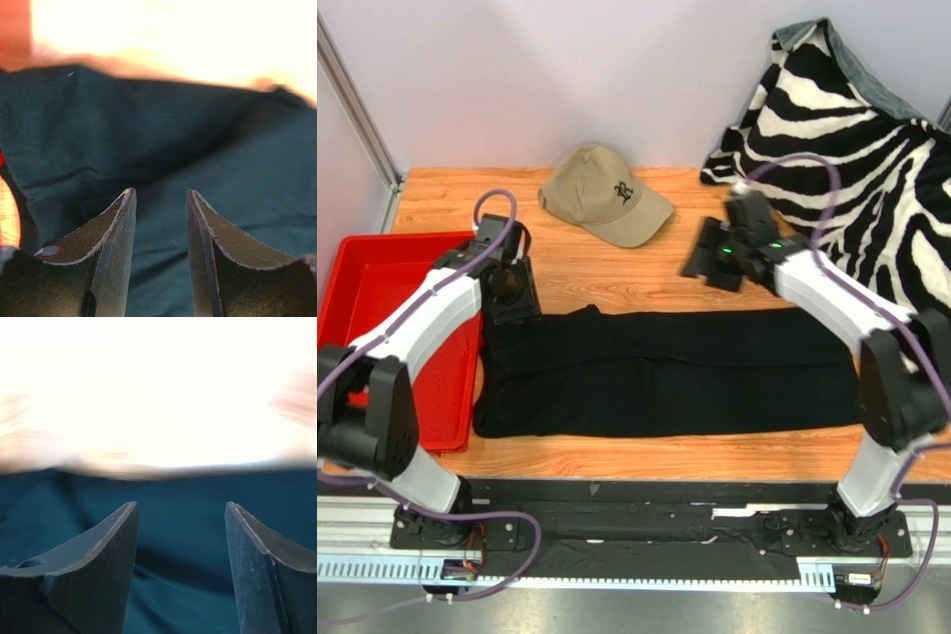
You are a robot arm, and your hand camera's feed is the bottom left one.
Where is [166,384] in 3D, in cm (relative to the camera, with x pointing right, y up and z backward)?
(0.7, 8.3, -25.9)

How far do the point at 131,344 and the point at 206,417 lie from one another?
0.334 ft

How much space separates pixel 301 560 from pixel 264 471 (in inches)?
6.78

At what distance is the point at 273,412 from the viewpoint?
0.214 metres

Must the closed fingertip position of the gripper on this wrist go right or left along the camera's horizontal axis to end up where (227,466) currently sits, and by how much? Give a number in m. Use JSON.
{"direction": "right", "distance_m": 0.049}

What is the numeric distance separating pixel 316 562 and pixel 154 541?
244mm

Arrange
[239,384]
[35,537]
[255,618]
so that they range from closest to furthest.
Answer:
[255,618] < [239,384] < [35,537]

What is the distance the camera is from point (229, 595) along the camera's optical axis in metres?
0.275

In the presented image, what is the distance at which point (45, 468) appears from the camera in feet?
1.252

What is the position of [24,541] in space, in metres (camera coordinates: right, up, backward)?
(-0.169, -0.085, -0.376)

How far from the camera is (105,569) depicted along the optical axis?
0.087 meters

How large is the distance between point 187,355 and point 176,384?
2.6cm

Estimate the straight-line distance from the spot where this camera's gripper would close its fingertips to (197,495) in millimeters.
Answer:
119

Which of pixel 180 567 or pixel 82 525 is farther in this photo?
pixel 82 525

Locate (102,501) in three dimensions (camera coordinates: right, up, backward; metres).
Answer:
(-0.061, -0.029, -0.323)

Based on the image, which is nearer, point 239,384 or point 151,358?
point 239,384

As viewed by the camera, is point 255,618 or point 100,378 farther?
point 100,378

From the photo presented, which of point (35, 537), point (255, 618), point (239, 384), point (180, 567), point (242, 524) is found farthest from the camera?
point (35, 537)

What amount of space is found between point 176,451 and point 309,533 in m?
0.137

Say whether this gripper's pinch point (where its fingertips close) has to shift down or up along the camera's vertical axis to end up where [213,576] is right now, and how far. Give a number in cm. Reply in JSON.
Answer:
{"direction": "down", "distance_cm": 8.3}

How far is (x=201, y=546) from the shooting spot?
0.270m

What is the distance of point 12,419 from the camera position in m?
0.402

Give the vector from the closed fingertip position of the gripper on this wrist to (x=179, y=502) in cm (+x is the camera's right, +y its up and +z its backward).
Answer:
(0.9, -0.9, -12.8)

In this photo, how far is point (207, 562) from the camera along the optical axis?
27.3cm

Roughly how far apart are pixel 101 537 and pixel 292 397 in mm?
179

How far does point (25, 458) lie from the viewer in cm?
40.9

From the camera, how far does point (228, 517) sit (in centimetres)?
13.1
